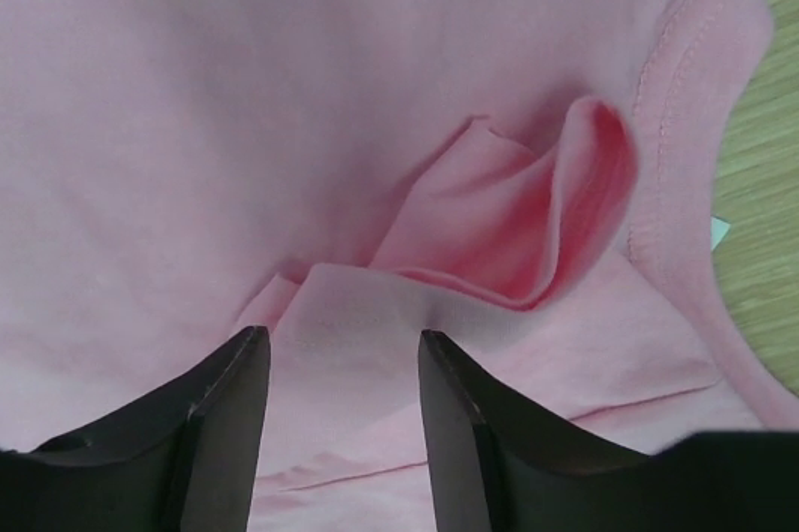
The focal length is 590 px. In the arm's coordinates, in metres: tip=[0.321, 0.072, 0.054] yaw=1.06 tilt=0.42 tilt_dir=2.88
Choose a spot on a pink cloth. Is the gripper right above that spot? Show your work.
Pink cloth: pixel (160, 131)
Going straight down, the gripper lands at: (345, 322)
Gap right in the image ≈ -0.057 m
Gap up in the image ≈ 0.043 m
Image right, in the arm's axes = (cos(yaw), sin(yaw)) = (cos(1.06), sin(1.06)) = (0.489, 0.872)
Image up, in the arm's axes = (-sin(yaw), cos(yaw)) = (-0.872, 0.489)
Move = gap right × image right + gap up × image up = -0.057 × (0.489, 0.872) + 0.043 × (-0.872, 0.489) = (-0.065, -0.029) m
New position = tip + move = (0.321, 0.072) + (-0.065, -0.029) = (0.256, 0.043) m
Distance to move = √((-0.065)² + (-0.029)²) = 0.071 m
Lined up (within 0.02 m)? 0.071 ≥ 0.02, so no
